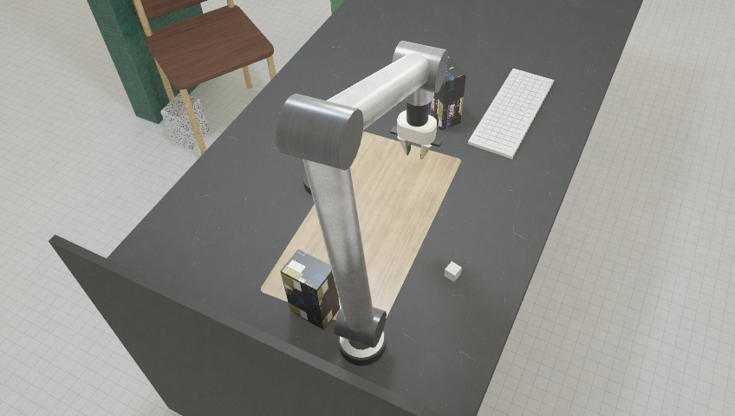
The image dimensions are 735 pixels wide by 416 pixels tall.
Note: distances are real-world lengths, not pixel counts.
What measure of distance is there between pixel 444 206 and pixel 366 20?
0.857m

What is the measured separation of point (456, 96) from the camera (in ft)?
5.556

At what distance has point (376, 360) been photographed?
1318mm

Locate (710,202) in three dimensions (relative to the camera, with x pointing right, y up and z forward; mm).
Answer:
(1407, 23, 2551)

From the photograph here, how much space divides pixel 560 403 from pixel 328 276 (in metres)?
1.156

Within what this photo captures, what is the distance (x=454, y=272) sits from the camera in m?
1.427

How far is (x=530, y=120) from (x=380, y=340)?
2.688ft

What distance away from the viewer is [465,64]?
1.954 metres

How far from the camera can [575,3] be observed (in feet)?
7.053

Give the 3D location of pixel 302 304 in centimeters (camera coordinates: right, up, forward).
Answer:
(-13.9, -20.8, 133.7)

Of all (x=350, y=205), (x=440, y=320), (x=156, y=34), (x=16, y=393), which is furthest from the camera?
(x=156, y=34)

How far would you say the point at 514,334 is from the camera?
2.201m

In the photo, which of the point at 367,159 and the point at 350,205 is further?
the point at 367,159

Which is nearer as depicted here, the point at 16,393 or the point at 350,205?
the point at 350,205

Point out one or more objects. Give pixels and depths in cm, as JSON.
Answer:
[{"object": "block", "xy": [452, 271], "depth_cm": 142.9}, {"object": "box", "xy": [310, 289], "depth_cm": 125.8}, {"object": "keyboard", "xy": [511, 113], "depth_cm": 177.7}]

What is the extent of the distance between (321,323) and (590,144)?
188.4 centimetres

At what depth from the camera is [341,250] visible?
96.6 centimetres

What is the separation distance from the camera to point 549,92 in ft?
6.093
